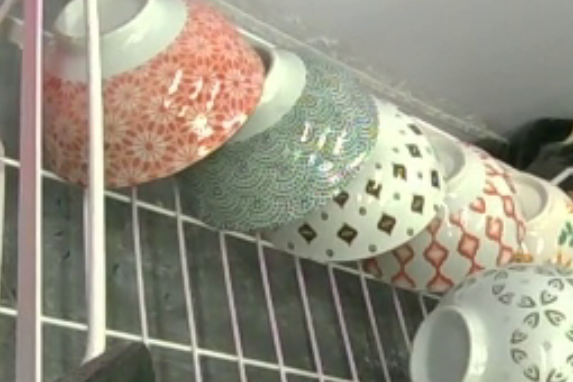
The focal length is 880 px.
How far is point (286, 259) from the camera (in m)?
0.563
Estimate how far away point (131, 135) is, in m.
0.381
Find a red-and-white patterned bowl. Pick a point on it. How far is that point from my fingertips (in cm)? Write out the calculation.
Where the fingertips would meet: at (402, 361), depth ≈ 14.9 cm
Red-and-white patterned bowl: at (477, 237), depth ≈ 52.8 cm
Forward = object depth - fingertip depth = 52.8 - 14.9 = 37.9 cm
Right of the fingertips ≈ 3.9 cm
Down from the fingertips ≈ -2.6 cm
Distance = √(forward² + right² + down²) = √(37.9² + 3.9² + (-2.6)²) = 38.2 cm
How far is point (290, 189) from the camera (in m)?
0.438
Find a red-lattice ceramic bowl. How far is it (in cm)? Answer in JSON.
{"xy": [183, 75], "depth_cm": 38.6}
